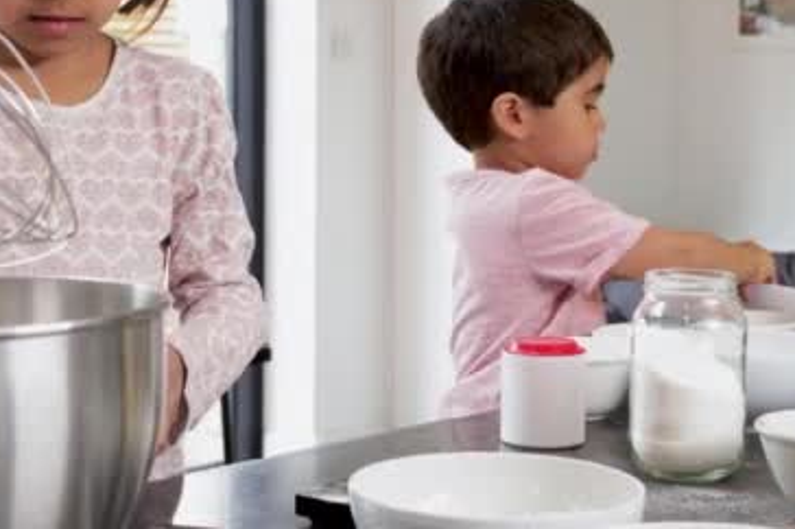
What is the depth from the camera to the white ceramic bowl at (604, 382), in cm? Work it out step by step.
Edge pixels: (595, 334), (604, 418)
Physical size across the view: about 6.5 cm
Apparent size = sqrt((604 - 595)^2 + (418 - 334)^2) = 84 px
Focal length: about 1610 px
Depth = focal length * physical size / apparent size = 1610 * 6.5 / 84 = 124.6 cm
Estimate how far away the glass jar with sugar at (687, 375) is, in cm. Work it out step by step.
Edge pixels: (687, 269), (687, 482)
Physical size across the view: about 14.2 cm
Apparent size = 482 - 269 = 213 px
Depth = focal length * physical size / apparent size = 1610 * 14.2 / 213 = 107.3 cm
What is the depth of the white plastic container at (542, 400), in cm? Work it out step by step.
Edge pixels: (544, 337), (544, 450)
Physical size across the view: about 8.0 cm
Apparent size = 450 - 337 = 113 px
Depth = focal length * physical size / apparent size = 1610 * 8.0 / 113 = 114.0 cm
